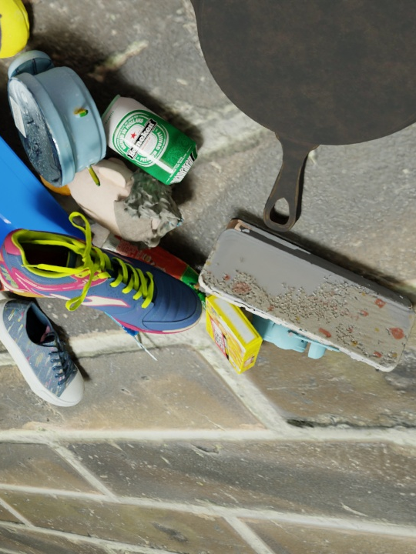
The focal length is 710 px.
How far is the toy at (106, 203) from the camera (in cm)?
78.7
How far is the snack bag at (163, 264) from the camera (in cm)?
87.0
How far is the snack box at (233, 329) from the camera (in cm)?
84.7
